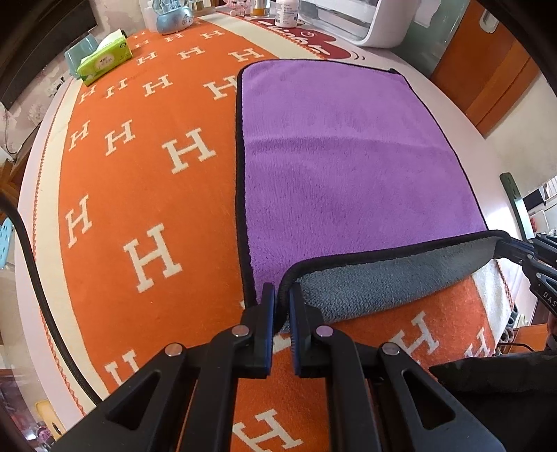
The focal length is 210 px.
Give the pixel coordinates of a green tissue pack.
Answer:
(104, 62)

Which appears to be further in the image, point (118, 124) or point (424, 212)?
point (118, 124)

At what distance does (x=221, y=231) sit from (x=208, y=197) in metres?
0.03

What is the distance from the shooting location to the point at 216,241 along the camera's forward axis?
0.16m

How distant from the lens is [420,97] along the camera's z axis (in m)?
0.25

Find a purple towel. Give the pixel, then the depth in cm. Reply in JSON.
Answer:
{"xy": [340, 163], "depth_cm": 18.4}

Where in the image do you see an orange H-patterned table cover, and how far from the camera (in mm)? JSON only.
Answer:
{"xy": [139, 180], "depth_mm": 175}

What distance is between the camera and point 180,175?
6.99 inches

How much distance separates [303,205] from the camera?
0.552ft

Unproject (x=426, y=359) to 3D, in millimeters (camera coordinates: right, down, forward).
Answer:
(137, 114, 136)

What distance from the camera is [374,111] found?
0.701ft

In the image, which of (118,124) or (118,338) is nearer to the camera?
(118,338)

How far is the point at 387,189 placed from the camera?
17.9 cm

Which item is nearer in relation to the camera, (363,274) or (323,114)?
(363,274)

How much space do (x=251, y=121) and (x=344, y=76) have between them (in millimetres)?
171

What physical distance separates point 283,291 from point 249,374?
0.200 feet

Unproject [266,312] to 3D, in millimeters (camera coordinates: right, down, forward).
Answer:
(-5, 33, 87)

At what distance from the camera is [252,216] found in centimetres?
16.3

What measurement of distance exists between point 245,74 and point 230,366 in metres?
0.31

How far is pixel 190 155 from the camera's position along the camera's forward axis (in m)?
0.18
